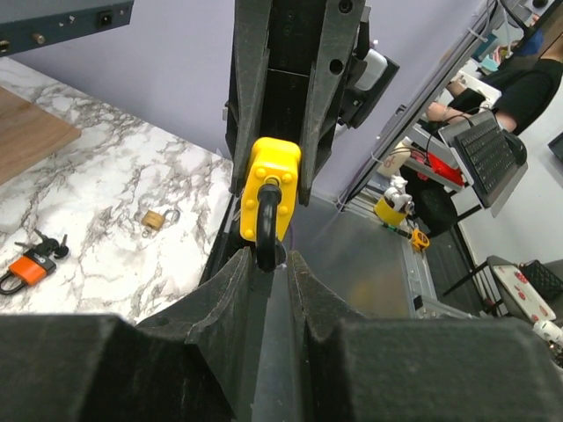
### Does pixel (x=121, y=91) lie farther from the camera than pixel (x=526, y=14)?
yes

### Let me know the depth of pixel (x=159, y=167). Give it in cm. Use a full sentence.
From the viewpoint of this photo, pixel (x=159, y=167) is 78.3 centimeters away.

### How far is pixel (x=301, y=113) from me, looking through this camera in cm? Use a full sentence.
Relative to the camera, pixel (x=301, y=113) sits at a depth of 23.7 centimeters.

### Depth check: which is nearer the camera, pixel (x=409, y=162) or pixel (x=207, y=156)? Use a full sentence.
Looking at pixel (x=409, y=162) and pixel (x=207, y=156), what sits nearer the lens is pixel (x=207, y=156).

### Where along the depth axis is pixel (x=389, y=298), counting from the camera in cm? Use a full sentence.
Pixel (x=389, y=298) sits 83.4 centimeters from the camera.

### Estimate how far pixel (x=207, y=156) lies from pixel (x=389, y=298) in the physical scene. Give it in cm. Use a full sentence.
The distance separating pixel (x=389, y=298) and pixel (x=207, y=156) is roughly 57.7 centimeters.

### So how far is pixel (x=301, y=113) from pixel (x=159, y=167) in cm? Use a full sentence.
The estimated distance from pixel (x=159, y=167) to pixel (x=301, y=113) is 62.2 centimeters.

